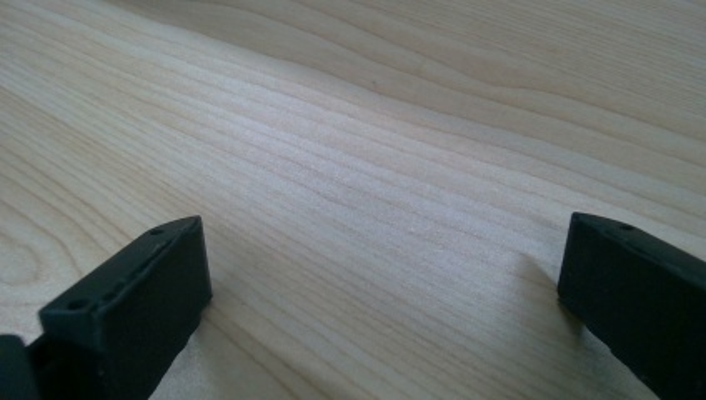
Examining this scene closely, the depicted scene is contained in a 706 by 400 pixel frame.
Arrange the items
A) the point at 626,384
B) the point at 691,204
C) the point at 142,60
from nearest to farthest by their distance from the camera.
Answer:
the point at 626,384
the point at 691,204
the point at 142,60

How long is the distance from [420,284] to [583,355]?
4.3 cm

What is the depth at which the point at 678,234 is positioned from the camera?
0.105 m

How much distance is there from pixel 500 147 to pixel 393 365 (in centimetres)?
7.6

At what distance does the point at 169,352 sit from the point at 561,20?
0.176m

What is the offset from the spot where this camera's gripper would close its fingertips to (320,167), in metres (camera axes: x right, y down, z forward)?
(-0.019, -0.017, 0.003)

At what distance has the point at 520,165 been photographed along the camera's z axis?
11.5 centimetres

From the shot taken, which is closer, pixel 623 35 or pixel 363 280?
pixel 363 280

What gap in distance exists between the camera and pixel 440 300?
0.096 metres

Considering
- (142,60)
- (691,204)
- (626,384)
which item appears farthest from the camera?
(142,60)

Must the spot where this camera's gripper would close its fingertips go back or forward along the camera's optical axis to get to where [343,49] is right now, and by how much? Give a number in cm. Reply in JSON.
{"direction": "forward", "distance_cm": 2.7}

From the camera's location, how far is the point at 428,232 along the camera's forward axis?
0.345ft

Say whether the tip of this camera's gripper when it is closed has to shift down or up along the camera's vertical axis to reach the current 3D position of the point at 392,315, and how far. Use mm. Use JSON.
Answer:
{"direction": "down", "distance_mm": 24}

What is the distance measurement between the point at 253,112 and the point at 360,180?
46 mm

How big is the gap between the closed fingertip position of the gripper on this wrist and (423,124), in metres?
0.037

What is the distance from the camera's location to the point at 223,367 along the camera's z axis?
0.292 feet

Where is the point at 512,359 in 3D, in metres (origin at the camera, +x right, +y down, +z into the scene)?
(0.040, 0.040, 0.090)

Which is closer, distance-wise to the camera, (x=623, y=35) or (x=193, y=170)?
(x=193, y=170)

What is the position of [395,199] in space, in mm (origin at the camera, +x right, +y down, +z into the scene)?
(13, 0, 110)

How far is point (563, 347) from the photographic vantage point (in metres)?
0.091

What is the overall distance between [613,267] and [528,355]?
33 millimetres

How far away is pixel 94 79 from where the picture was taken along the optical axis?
133 mm

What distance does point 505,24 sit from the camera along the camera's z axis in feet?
0.478

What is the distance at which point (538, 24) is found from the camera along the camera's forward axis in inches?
5.73

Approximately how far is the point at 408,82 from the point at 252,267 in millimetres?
84

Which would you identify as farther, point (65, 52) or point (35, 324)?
point (65, 52)

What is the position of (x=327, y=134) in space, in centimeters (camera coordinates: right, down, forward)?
(-0.8, -2.2, 12.1)
